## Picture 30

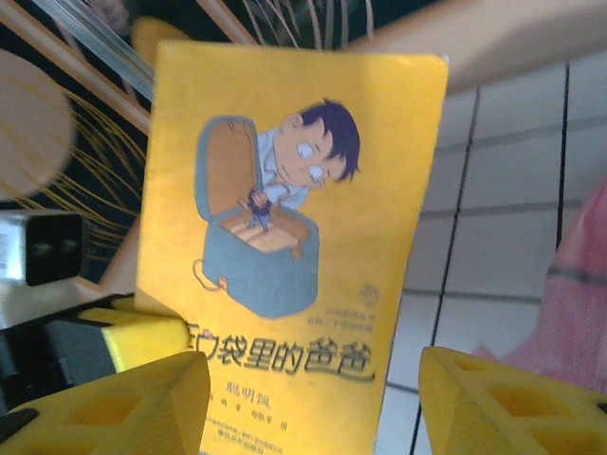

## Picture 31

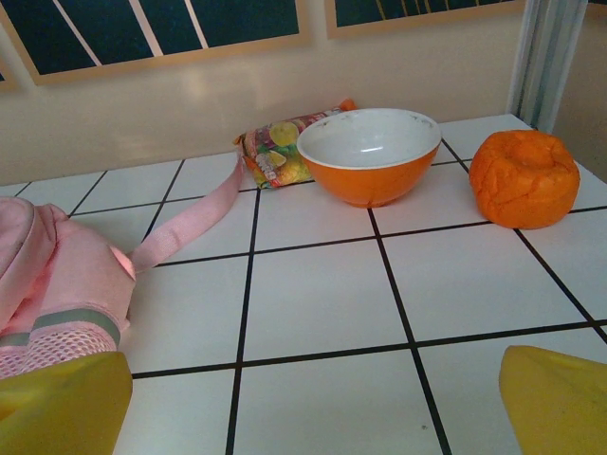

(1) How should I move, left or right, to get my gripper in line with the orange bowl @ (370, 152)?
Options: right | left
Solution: right
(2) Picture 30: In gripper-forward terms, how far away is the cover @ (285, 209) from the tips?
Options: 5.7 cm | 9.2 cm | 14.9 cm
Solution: 9.2 cm
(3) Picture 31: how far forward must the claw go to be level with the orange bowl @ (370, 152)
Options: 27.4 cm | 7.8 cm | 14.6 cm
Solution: 27.4 cm
